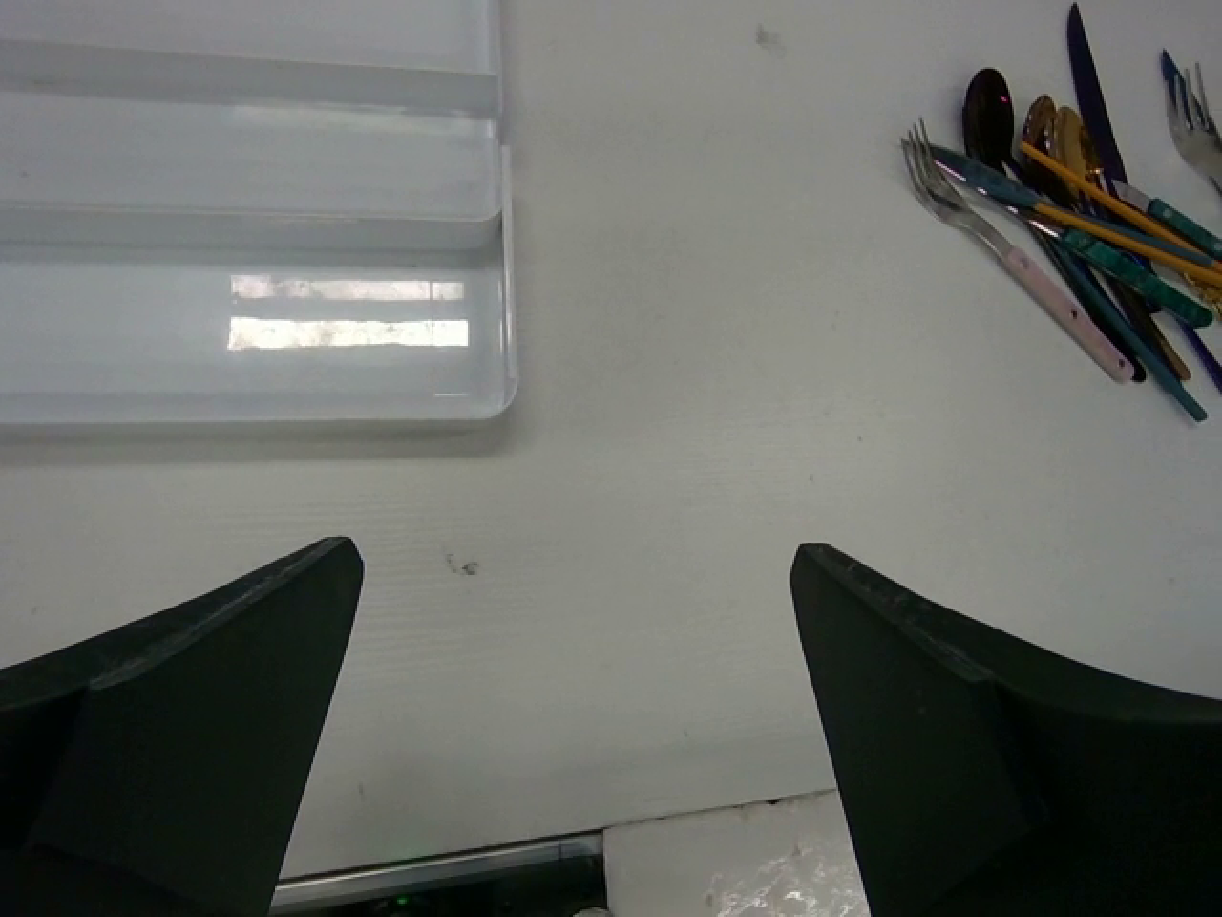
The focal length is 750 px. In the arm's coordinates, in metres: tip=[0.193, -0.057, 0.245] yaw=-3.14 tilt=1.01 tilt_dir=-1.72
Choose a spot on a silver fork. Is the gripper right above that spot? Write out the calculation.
Silver fork: pixel (930, 186)
Where the gripper would land: (487, 554)
Gap right in the image ≈ 0.258 m
Gap up in the image ≈ 0.220 m
Image right, in the arm's axes = (cos(yaw), sin(yaw)) = (cos(-3.14), sin(-3.14)) = (-1.000, -0.002)
Image up, in the arm's axes = (-sin(yaw), cos(yaw)) = (0.002, -1.000)
Move = gap right * image right + gap up * image up = 0.258 * (-1.000, -0.002) + 0.220 * (0.002, -1.000) = (-0.258, -0.221) m
New position = tip + move = (0.193, -0.057) + (-0.258, -0.221) = (-0.065, -0.278) m
Distance to move = sqrt((-0.258)^2 + (-0.221)^2) = 0.340 m
Lined up (within 0.02 m)? 0.340 >= 0.02, so no
